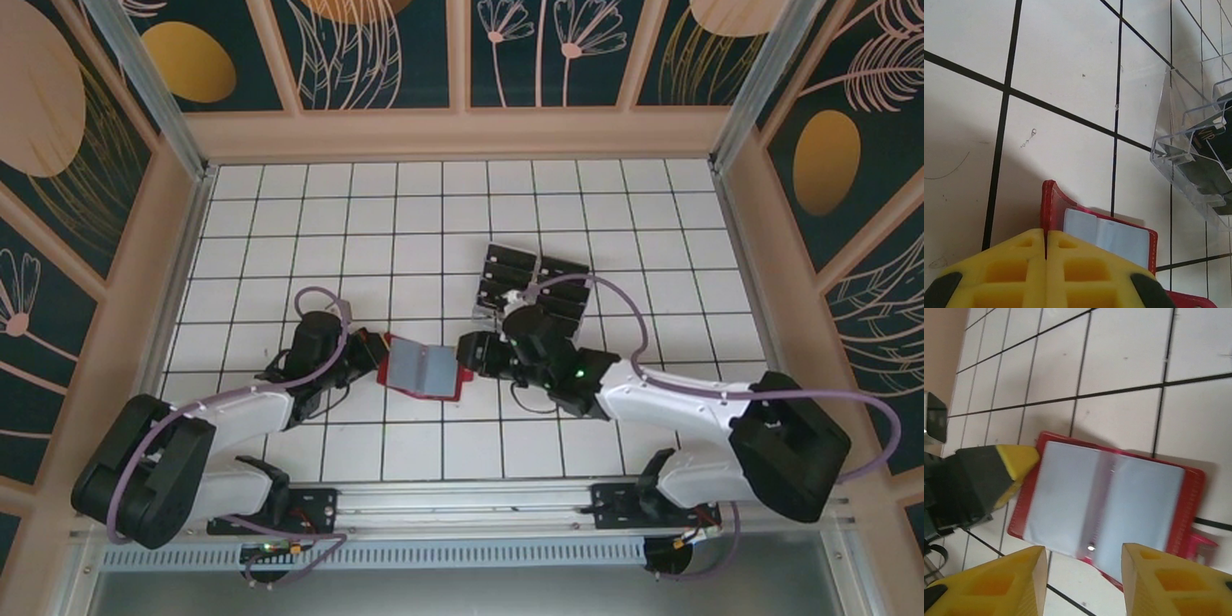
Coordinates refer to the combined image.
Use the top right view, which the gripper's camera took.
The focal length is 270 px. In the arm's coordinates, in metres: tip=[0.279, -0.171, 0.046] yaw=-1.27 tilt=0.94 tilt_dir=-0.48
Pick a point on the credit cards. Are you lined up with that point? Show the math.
Credit cards: at (1224, 128)
Spot straight below the gripper: (985, 231)
Error right in the picture: about 0.189 m
Error up in the picture: about 0.067 m
Picture right, in the arm's axes = (cos(yaw), sin(yaw)) = (cos(-1.27), sin(-1.27)) = (0.296, -0.955)
Picture up, in the arm's axes = (-sin(yaw), cos(yaw)) = (0.955, 0.296)
Move = error right * picture right + error up * picture up = 0.189 * (0.296, -0.955) + 0.067 * (0.955, 0.296) = (0.120, -0.161) m
Goal = tip + move = (0.279, -0.171) + (0.120, -0.161) = (0.399, -0.332) m
Length of the move = sqrt(0.120^2 + (-0.161)^2) = 0.201 m
Lined up (within 0.02 m)? 0.201 >= 0.02, so no
